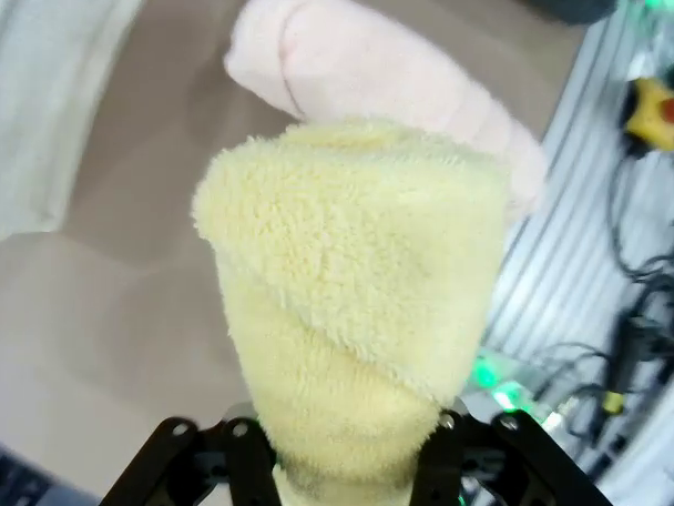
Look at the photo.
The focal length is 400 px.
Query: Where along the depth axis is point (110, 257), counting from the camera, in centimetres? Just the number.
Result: 28.4
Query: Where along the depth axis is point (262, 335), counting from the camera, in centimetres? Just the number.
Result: 8.6
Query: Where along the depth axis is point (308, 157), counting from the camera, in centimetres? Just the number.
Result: 7.4
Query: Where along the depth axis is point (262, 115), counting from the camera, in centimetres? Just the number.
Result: 26.8
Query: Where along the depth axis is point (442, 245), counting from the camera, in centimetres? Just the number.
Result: 7.6
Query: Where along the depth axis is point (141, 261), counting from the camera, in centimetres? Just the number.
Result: 28.7
